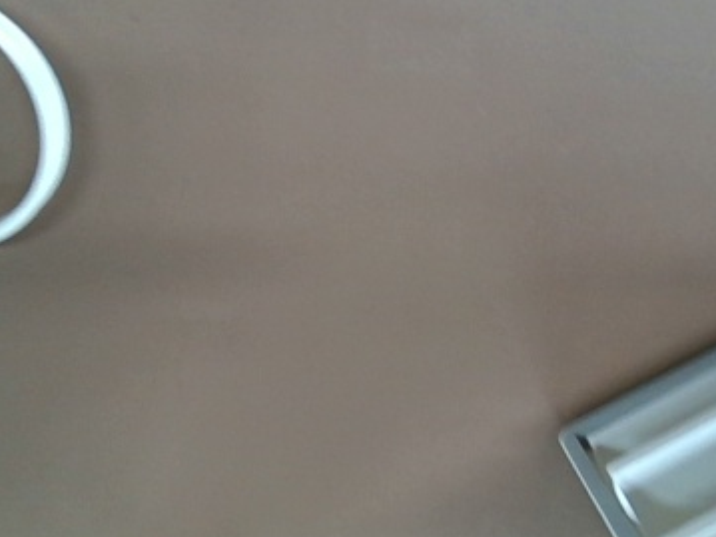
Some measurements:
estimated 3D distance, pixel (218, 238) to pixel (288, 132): 0.085 metres
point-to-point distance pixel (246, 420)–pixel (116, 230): 0.168 metres
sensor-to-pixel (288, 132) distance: 0.494 metres
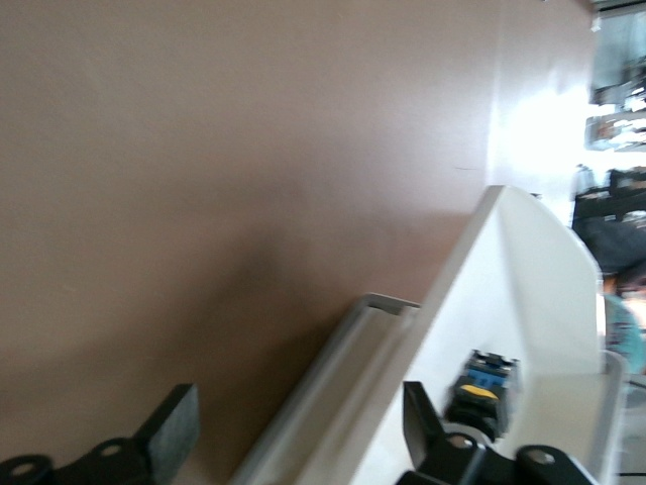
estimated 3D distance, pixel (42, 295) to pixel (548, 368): 0.425 metres
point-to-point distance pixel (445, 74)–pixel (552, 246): 0.359 metres
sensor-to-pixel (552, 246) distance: 0.335 metres
